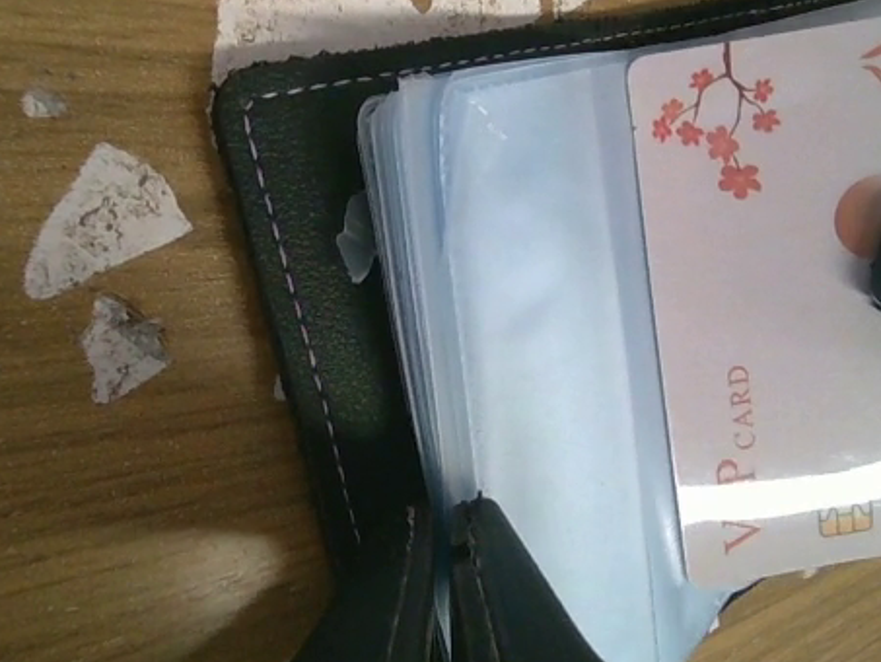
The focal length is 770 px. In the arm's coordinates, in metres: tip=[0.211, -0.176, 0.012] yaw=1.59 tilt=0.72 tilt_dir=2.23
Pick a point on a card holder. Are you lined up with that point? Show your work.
Card holder: at (284, 115)
Going straight down, the gripper lands at: (440, 552)
Error right in the image ≈ -0.018 m
Error up in the image ≈ 0.052 m
Image right, in the arm's axes = (cos(yaw), sin(yaw)) = (cos(1.59), sin(1.59)) = (-0.019, 1.000)
Image up, in the arm's axes = (-sin(yaw), cos(yaw)) = (-1.000, -0.019)
Move = error right × image right + error up × image up = -0.018 × (-0.019, 1.000) + 0.052 × (-1.000, -0.019) = (-0.052, -0.019) m
Goal = tip + move = (0.211, -0.176) + (-0.052, -0.019) = (0.159, -0.195) m
Length of the move = √((-0.052)² + (-0.019)²) = 0.055 m
Lined up (within 0.02 m)? 0.055 ≥ 0.02, so no
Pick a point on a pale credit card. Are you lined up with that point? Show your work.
Pale credit card: at (837, 437)
Going straight down, the gripper lands at: (440, 552)
Error right in the image ≈ 0.065 m
Error up in the image ≈ 0.007 m
Image right, in the arm's axes = (cos(yaw), sin(yaw)) = (cos(1.59), sin(1.59)) = (-0.019, 1.000)
Image up, in the arm's axes = (-sin(yaw), cos(yaw)) = (-1.000, -0.019)
Move = error right × image right + error up × image up = 0.065 × (-0.019, 1.000) + 0.007 × (-1.000, -0.019) = (-0.008, 0.065) m
Goal = tip + move = (0.211, -0.176) + (-0.008, 0.065) = (0.203, -0.111) m
Length of the move = √((-0.008)² + 0.065²) = 0.065 m
Lined up (within 0.02 m)? 0.065 ≥ 0.02, so no
